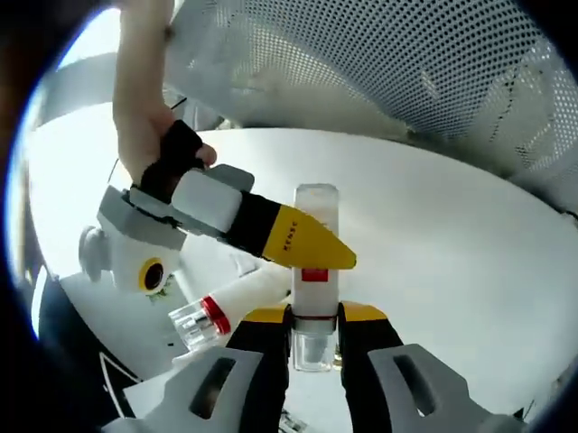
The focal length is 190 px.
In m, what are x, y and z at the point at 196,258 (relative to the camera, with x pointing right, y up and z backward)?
(-0.380, -0.126, -0.569)

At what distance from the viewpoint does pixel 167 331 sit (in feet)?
6.12

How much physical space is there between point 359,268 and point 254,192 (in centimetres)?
17.4

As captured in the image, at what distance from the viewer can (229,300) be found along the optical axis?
156mm

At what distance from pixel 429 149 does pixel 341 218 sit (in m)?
0.10

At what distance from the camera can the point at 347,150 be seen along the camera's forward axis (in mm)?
164

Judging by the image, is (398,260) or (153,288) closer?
(153,288)

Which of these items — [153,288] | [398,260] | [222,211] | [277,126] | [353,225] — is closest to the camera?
[222,211]

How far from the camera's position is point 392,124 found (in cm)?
13.3

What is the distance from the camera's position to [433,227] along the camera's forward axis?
13.2 centimetres

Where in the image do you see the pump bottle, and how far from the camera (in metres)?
(202, 316), 0.140 metres

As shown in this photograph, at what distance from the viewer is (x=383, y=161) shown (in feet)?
0.48

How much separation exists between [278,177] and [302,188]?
0.12m

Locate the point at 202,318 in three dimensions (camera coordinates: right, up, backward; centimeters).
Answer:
(-9.5, -8.8, -13.8)

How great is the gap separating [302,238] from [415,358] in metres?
0.07

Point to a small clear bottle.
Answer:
(315, 294)

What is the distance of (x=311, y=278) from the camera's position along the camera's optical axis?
0.352 feet

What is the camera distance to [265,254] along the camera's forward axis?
8.2 cm

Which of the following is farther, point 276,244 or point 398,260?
point 398,260
